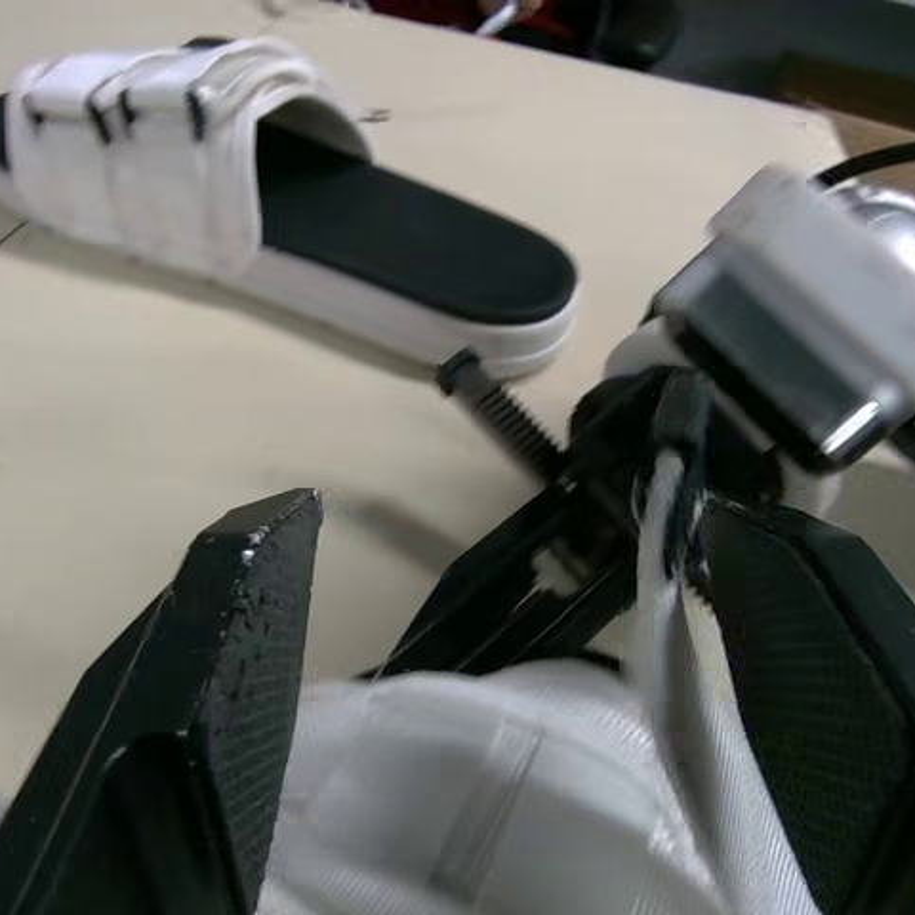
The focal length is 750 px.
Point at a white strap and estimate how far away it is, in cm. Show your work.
Position in the image: (128, 143)
Edges: (180, 49), (200, 275)
Apparent size = √((200 − 180)² + (275 − 49)²) = 227 px
Actual size ≈ 7.9 cm
Depth = focal length × actual size / apparent size = 750 × 7.9 / 227 = 26.1 cm
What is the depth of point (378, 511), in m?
0.220
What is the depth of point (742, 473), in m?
0.136
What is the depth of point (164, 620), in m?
0.068
